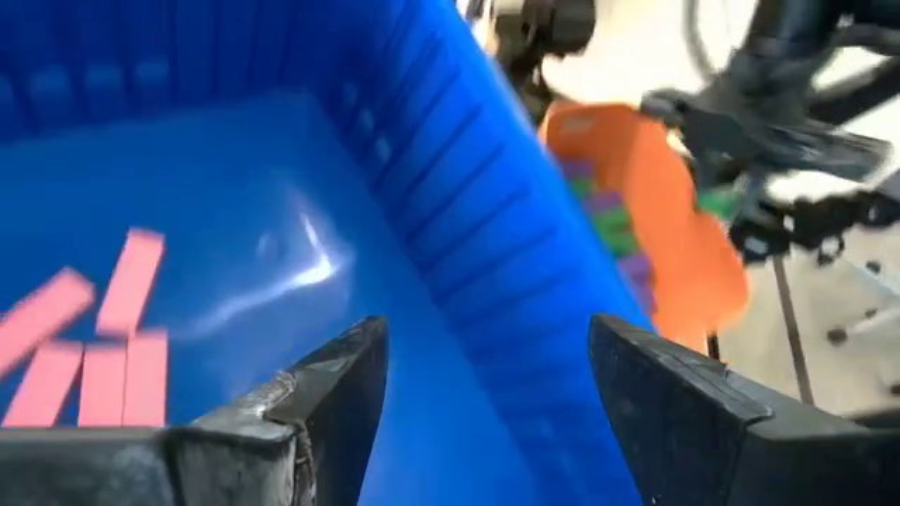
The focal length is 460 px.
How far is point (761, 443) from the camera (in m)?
0.056
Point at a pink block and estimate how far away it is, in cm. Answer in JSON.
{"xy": [142, 250], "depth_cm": 34.7}
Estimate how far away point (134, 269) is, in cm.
34.0
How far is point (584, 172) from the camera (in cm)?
60.1
